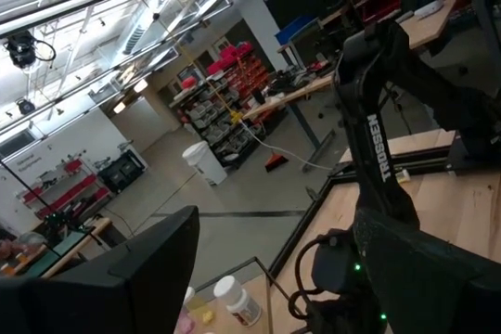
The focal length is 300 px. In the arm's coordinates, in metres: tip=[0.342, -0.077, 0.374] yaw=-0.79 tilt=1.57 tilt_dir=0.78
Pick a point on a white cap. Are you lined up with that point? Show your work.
White cap: at (227, 288)
Where the gripper would land if it went straight down: below the image
Offset right in the image: about -0.149 m
Offset up in the image: about 0.217 m
Image right, in the arm's axes = (cos(yaw), sin(yaw)) = (cos(-0.79), sin(-0.79)) = (0.704, -0.710)
Image up, in the arm's axes = (-sin(yaw), cos(yaw)) = (0.710, 0.704)
Move = offset right * image right + offset up * image up = -0.149 * (0.704, -0.710) + 0.217 * (0.710, 0.704) = (0.049, 0.259) m
Goal = tip + move = (0.342, -0.077) + (0.049, 0.259) = (0.391, 0.182) m
Distance to move = sqrt(0.049^2 + 0.259^2) = 0.264 m
Lined up (within 0.02 m)? 0.264 >= 0.02, so no
